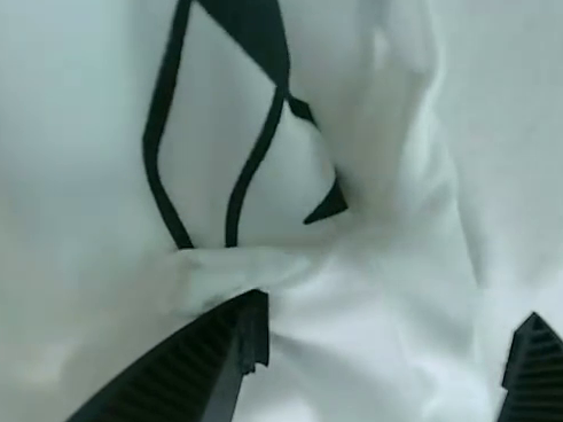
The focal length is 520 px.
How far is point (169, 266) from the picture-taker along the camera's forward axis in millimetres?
136

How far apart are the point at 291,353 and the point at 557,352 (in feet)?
0.220

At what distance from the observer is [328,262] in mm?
133

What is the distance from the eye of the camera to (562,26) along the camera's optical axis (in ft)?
0.349

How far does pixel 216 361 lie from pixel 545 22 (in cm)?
9.6

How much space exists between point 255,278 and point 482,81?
71 millimetres

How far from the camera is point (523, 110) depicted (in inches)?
4.54

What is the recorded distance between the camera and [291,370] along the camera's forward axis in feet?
0.475

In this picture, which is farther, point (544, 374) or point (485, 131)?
point (485, 131)

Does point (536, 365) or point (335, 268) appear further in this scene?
point (335, 268)

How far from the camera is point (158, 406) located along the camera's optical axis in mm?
91

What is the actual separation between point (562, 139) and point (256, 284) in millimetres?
81

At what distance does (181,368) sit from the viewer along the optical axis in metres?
0.101

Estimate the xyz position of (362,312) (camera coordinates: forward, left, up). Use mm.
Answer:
(137, -22, -27)

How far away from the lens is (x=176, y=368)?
10.1 cm

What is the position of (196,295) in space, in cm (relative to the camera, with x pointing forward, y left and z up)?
(13.7, 2.3, -2.2)
